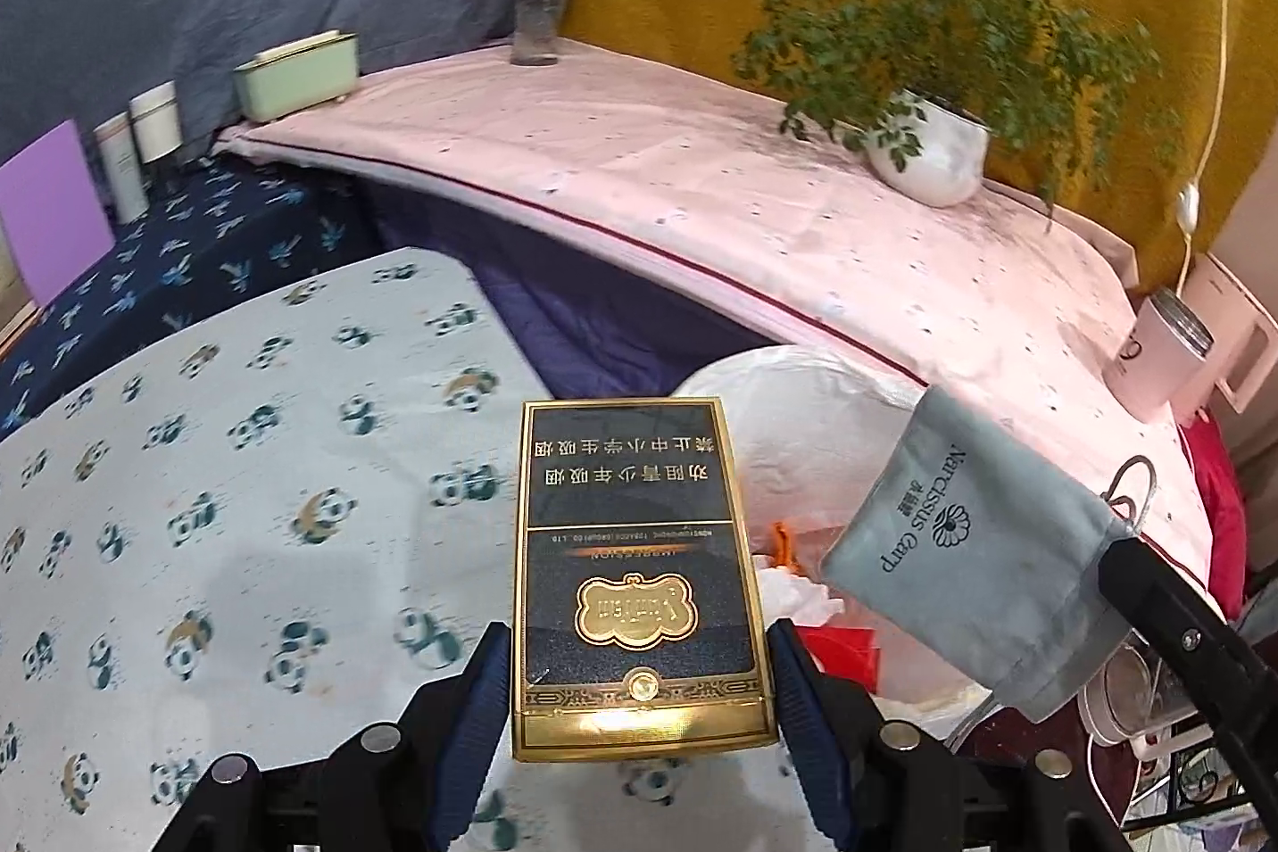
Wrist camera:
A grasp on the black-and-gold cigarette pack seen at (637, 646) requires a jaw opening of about 2.1 inches.
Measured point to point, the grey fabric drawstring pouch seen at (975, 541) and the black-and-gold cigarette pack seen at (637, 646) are 4.1 inches apart.
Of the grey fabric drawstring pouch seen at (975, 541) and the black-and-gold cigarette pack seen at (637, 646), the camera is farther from the grey fabric drawstring pouch.
